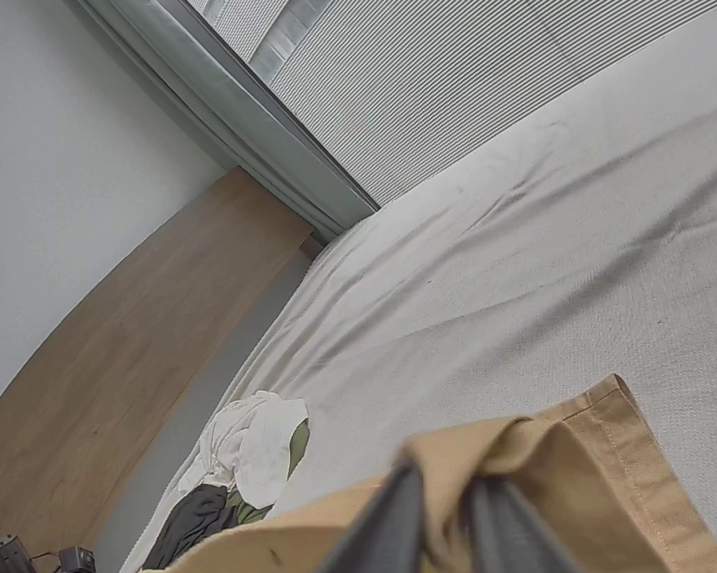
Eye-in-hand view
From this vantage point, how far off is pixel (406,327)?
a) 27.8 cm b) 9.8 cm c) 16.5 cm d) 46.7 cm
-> d
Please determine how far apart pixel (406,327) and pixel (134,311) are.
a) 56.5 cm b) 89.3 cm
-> b
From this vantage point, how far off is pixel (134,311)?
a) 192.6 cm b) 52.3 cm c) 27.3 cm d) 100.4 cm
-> d
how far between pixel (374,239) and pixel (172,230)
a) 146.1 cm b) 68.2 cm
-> b
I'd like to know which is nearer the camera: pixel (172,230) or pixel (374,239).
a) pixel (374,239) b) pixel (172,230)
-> a
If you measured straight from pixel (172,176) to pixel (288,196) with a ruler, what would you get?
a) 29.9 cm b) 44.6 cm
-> b
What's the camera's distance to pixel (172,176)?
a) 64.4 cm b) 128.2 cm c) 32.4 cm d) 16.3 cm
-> b
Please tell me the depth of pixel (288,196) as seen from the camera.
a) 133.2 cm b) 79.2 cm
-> a
